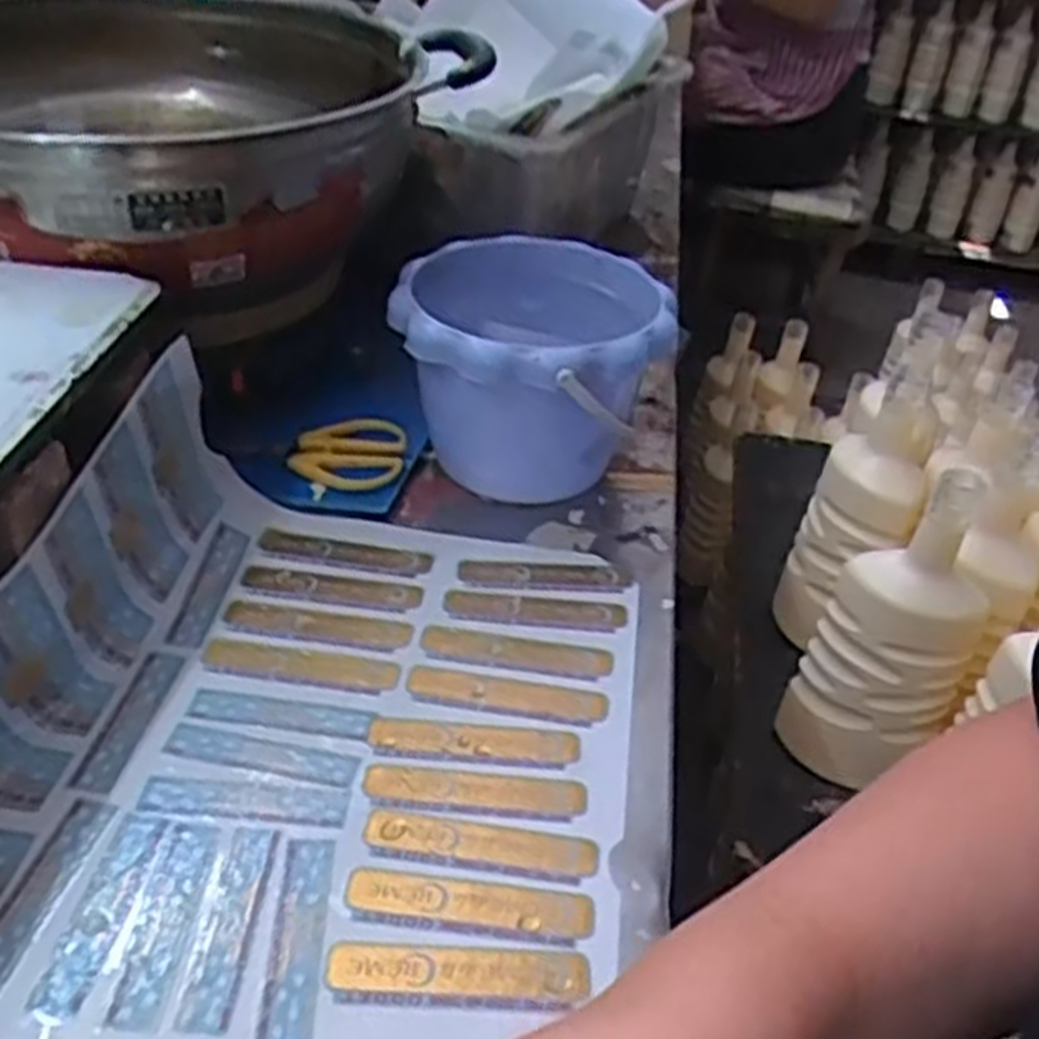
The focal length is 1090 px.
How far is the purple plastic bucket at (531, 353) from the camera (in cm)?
62.8
